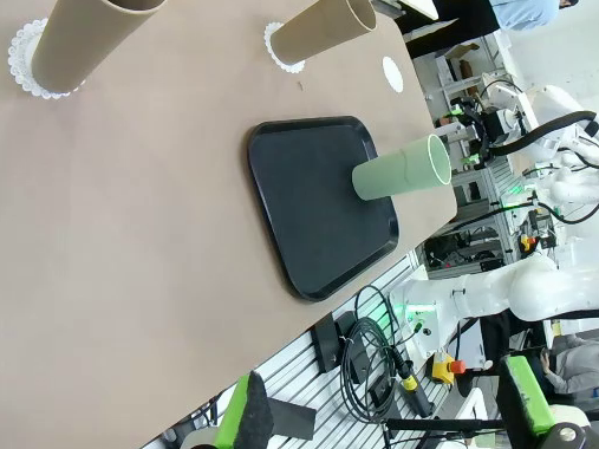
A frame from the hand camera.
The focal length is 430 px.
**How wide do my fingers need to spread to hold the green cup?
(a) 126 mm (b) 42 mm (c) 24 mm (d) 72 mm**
(d) 72 mm

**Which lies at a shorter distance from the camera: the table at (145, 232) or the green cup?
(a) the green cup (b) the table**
(b) the table

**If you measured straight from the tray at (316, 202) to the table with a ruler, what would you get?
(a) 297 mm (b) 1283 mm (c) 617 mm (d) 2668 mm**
(a) 297 mm

